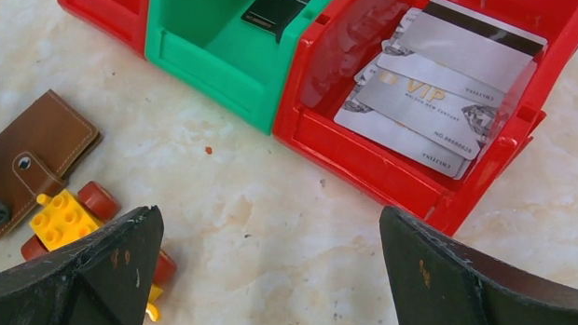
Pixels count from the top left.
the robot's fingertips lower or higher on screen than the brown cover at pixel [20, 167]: lower
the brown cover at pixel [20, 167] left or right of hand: left
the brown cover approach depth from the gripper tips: 105 mm
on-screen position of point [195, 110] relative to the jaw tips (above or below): above
